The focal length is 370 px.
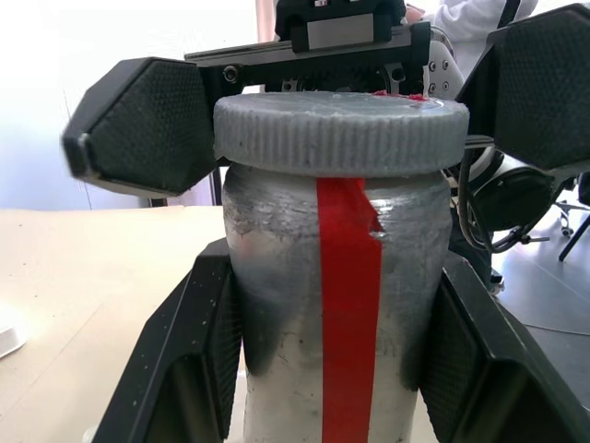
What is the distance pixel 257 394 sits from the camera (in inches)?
3.21

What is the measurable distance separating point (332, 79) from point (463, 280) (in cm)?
7.0

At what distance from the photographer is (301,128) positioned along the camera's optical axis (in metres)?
0.06

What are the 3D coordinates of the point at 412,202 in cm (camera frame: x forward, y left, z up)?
(6.0, -2.0, 0.3)

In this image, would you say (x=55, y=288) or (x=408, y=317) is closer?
(x=408, y=317)

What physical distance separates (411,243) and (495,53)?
5.1 centimetres

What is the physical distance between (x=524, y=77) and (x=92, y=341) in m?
0.37

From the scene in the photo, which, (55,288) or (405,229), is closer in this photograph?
(405,229)

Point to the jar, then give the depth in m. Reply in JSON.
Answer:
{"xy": [336, 323], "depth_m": 0.065}

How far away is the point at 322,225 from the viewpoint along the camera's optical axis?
0.194 ft

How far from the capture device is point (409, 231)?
0.06m

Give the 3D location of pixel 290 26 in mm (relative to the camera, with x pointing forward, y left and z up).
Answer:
(102, 1, 56)

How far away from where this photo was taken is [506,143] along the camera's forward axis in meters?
0.08

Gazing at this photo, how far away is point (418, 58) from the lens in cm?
10.6

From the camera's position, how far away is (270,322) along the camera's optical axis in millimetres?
69

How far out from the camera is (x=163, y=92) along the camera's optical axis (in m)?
0.07
